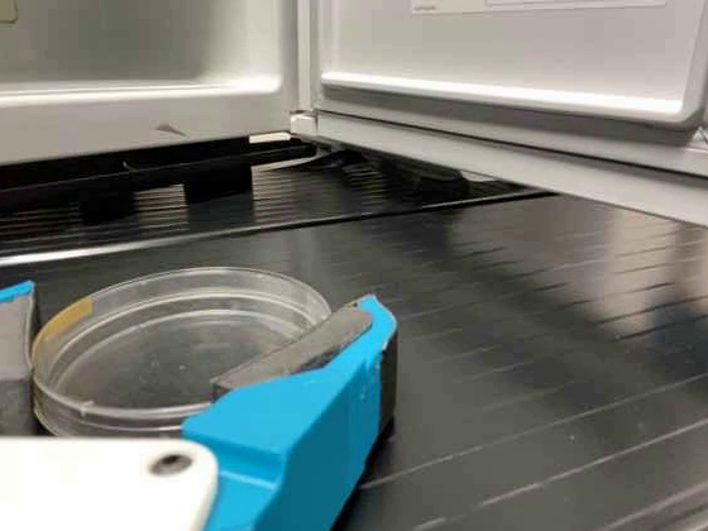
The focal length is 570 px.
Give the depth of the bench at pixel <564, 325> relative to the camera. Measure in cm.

Estimated at 22.9 cm.

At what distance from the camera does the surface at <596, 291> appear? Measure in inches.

Looks like 10.2 in.

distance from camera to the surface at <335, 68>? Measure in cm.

The surface at <335, 68> sits about 40.1 cm away.

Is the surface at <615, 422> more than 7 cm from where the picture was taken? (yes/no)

yes

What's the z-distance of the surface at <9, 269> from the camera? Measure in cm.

About 27.8 cm from the camera.

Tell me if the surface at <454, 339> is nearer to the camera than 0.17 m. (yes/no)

no

